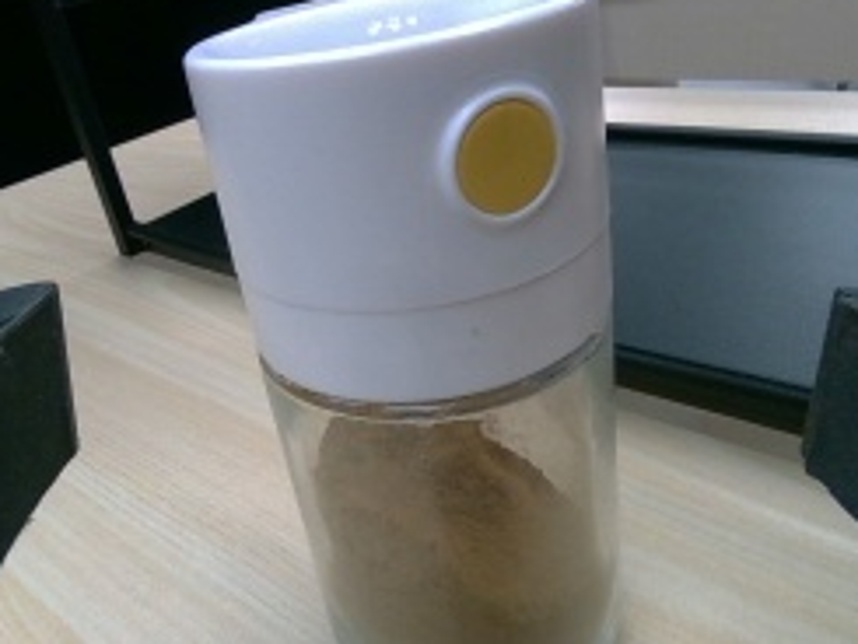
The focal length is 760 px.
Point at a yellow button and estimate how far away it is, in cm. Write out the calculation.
Position in the image: (506, 155)
Edges: (506, 99), (506, 215)
Apparent size = 215 - 99 = 116 px
Real size ≈ 1.6 cm
Depth = focal length × real size / apparent size = 760 × 1.6 / 116 = 10.5 cm
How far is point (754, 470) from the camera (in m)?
0.209
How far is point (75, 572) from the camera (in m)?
0.217
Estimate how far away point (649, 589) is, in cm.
18.0
